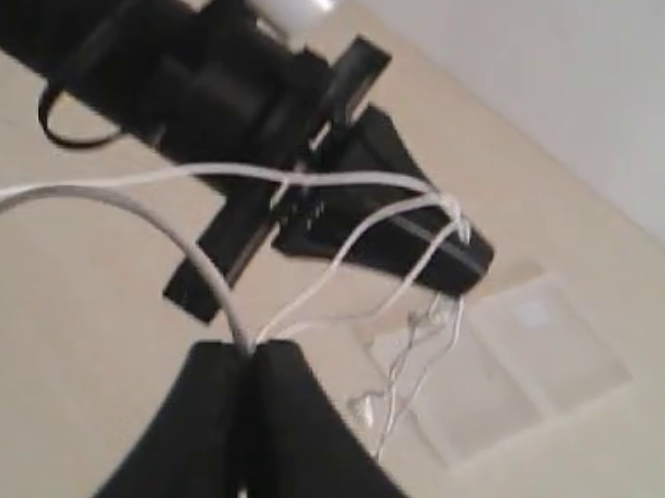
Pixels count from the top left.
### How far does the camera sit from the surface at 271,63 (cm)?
32.8

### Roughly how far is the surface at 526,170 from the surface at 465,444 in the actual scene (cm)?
31.1

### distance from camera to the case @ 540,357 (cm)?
72.7

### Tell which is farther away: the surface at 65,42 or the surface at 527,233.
surface at 527,233

